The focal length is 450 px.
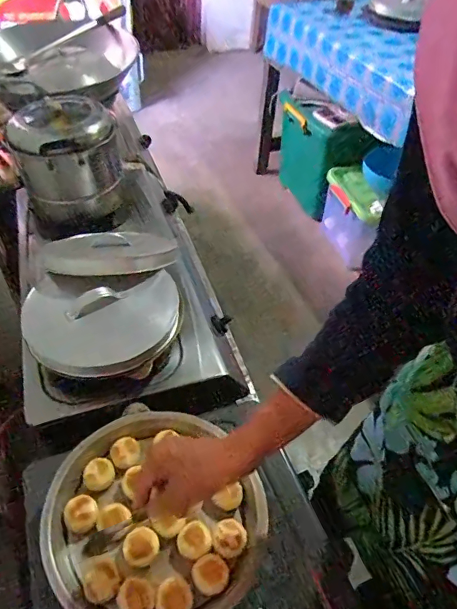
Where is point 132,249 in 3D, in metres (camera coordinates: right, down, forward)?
(-0.176, -0.099, 0.808)

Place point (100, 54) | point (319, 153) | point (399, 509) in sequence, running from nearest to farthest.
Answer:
point (399, 509)
point (100, 54)
point (319, 153)

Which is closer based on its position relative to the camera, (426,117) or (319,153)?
(426,117)

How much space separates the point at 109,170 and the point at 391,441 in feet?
2.431

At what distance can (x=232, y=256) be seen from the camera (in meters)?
1.944

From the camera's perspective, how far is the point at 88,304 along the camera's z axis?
71.4 centimetres

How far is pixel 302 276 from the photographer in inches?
75.65

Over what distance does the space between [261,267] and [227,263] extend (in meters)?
0.149

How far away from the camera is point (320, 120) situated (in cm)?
170.3

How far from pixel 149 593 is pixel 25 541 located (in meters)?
0.352

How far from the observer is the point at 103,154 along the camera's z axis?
2.961 ft

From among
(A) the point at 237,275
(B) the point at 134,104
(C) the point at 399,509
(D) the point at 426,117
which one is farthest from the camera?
(B) the point at 134,104

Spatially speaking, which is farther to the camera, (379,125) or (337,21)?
(337,21)

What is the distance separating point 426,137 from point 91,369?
0.534 metres

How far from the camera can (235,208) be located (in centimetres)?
199.6

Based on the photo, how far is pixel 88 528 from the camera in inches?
20.65

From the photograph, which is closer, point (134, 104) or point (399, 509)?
point (399, 509)

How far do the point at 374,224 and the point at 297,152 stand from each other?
0.469 meters

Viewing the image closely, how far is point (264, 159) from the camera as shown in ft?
6.691

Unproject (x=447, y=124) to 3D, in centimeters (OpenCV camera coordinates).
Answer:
(11.3, -9.3, 24.3)

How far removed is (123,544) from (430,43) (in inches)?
21.47

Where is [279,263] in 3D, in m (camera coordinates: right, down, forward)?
(0.218, -0.175, 1.948)

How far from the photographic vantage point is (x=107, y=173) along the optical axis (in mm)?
938
